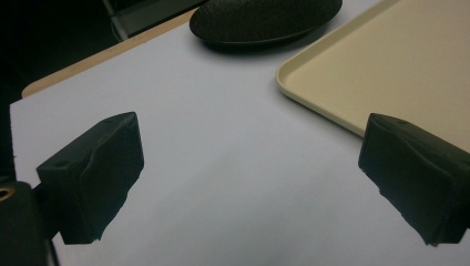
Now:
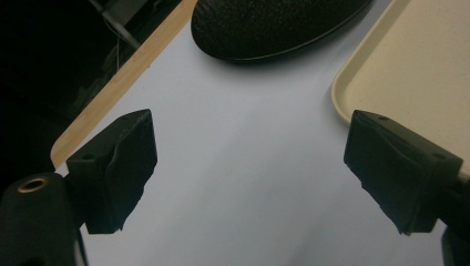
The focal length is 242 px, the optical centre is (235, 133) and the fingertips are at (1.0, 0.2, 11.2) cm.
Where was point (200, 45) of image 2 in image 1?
[194, 31]
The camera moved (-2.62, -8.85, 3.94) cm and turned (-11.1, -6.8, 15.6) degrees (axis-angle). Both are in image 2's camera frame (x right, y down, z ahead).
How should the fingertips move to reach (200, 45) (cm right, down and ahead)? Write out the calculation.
Same point in image 1: (194, 31)
Lens distortion: small
Corrected for the turn = (194, 31) rotated by (11.1, 6.8, -15.6) degrees = (186, -14)
Shift in y = -14 - 45 = -59 px
Pixels from centre = -14 - 133 = -147 px
Depth = (focal length × move down - pixels from centre × move ahead) / shift = (242 × (-8.85) - (-147) × 3.94) / (-59) = (-2141.7 - (-579.18)) / (-59) = -1562.52 / (-59) = 26.5 cm
Right of the camera = (x - centre x) × depth / focal length = (200 - 235) × 26.5 / 242 = -3.8 cm
Down from the camera = (y - centre y) × depth / focal length = (45 - 133) × 26.5 / 242 = -9.6 cm
Offset = (right, down, depth) - fingertips = (-3.8, -9.6, 26.5) - (1.0, 0.2, 11.2) = (-4.8, -9.8, 15.3) cm
Between the fingers? no
